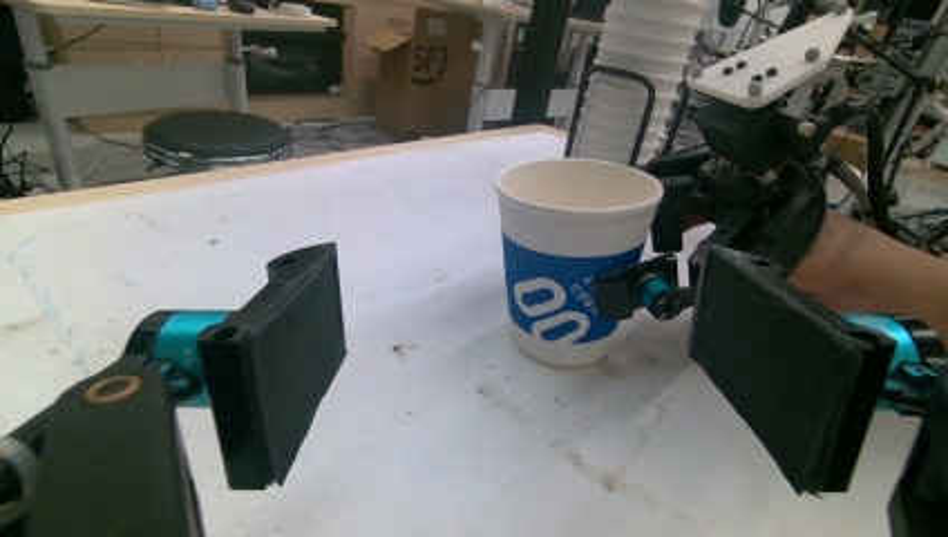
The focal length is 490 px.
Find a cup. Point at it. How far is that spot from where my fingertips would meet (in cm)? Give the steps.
Where the fingertips would meet: pixel (515, 299), depth ≈ 11.4 cm
Cup: pixel (607, 195), depth ≈ 26.9 cm
Forward = object depth - fingertip depth = 26.9 - 11.4 = 15.5 cm
Right of the fingertips ≈ 6.4 cm
Down from the fingertips ≈ -4.7 cm
Total distance = √(forward² + right² + down²) = √(15.5² + 6.4² + (-4.7)²) = 17.4 cm
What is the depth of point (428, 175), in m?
0.483
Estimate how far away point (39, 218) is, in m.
0.309
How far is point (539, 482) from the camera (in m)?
0.197
